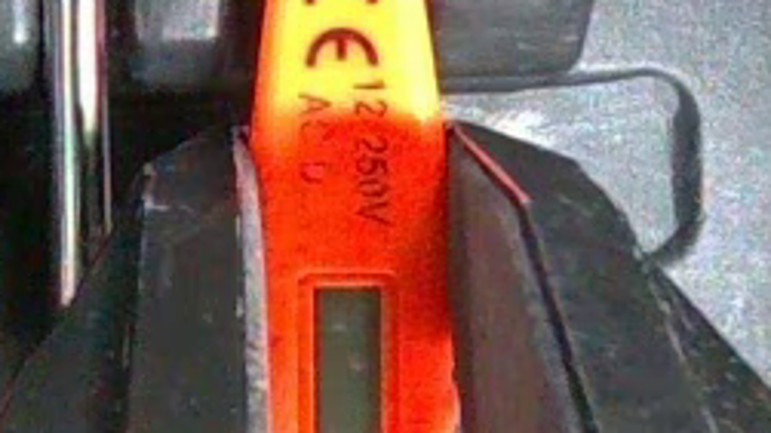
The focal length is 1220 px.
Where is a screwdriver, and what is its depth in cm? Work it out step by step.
Position in the image: (348, 130)
Edge pixels: (252, 107), (436, 103)
Span in the image = √((436 - 252)² + (107 - 103)²) = 184 px
Real span ≈ 1.5 cm
Depth = focal length × real span / span in the image = 1220 × 1.5 / 184 = 9.9 cm
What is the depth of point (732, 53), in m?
0.116
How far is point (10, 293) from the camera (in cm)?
10.4
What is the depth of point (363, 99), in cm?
9.6
